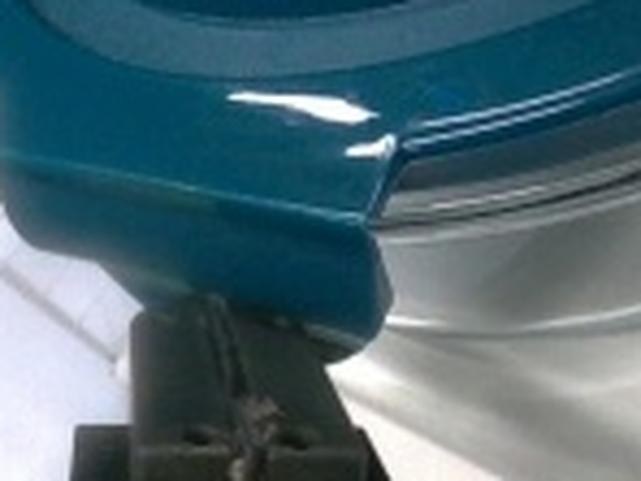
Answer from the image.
**Question:** Work out how far the point at (530, 357) is from the point at (145, 474). I need it in meters. Number only.
**Answer:** 0.277

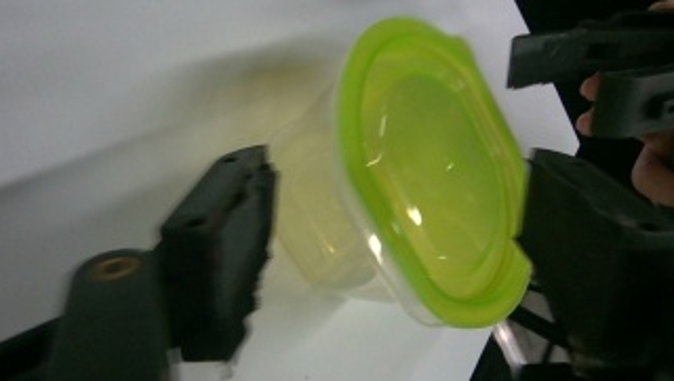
**Question:** Work out how far the point at (557, 281) is from the point at (635, 131). I need it in meters. Number only.
**Answer:** 0.105

